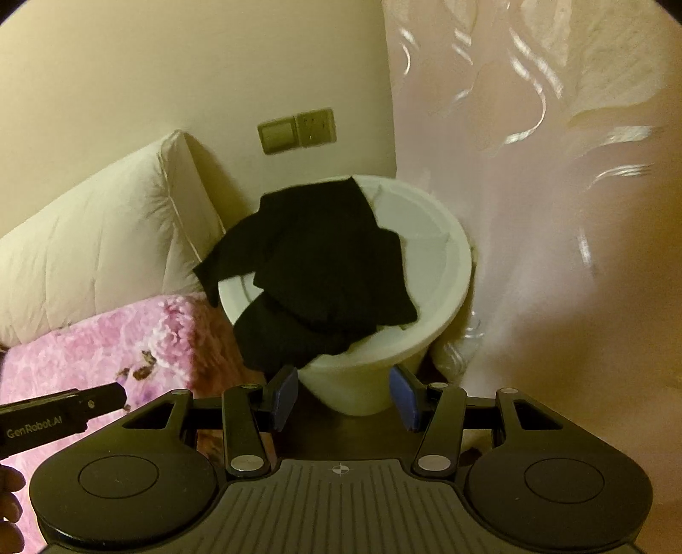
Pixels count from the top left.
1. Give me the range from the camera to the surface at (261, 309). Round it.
Estimated at 21 in.
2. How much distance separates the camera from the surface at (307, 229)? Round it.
26 in from the camera.
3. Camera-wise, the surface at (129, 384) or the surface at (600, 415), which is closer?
the surface at (600, 415)
